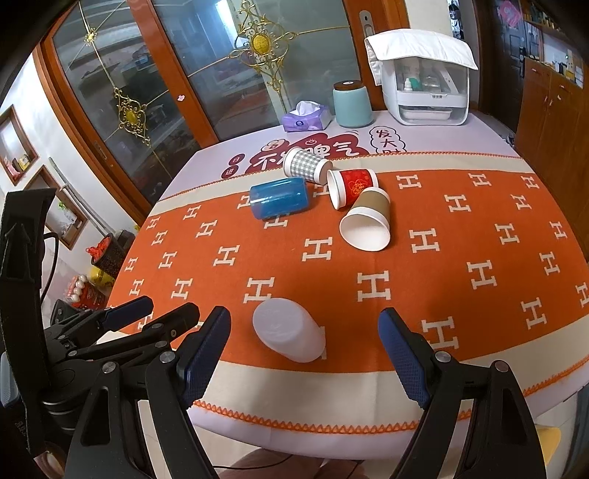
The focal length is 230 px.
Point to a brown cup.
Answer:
[368, 223]

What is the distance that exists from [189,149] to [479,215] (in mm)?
1201

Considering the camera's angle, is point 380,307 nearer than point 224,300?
Yes

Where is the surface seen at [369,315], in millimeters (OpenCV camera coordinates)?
(88, 83, 287)

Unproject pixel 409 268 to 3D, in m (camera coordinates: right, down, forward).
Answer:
(0.156, 0.022, 0.308)

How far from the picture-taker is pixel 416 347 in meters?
0.081

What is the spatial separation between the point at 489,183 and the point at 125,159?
1546mm

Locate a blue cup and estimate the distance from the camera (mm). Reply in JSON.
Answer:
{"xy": [278, 198], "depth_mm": 402}

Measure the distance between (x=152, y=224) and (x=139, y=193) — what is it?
786mm

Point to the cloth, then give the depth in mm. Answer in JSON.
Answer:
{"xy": [257, 236], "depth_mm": 425}

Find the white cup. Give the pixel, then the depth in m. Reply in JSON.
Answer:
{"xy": [288, 330], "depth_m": 0.209}

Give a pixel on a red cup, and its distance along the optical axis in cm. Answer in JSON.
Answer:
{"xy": [352, 187], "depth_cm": 36.3}

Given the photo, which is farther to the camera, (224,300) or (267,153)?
(267,153)

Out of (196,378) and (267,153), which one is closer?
(196,378)

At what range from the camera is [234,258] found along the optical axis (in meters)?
0.409

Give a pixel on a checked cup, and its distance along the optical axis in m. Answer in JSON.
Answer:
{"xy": [306, 166], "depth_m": 0.434}

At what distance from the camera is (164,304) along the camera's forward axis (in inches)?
15.40

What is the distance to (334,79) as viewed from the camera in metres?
0.632

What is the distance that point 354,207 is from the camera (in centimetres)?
32.2

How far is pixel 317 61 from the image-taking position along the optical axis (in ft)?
1.895

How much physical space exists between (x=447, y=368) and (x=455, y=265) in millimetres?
282

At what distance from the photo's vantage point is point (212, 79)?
0.614 meters

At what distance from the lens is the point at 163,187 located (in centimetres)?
110.5
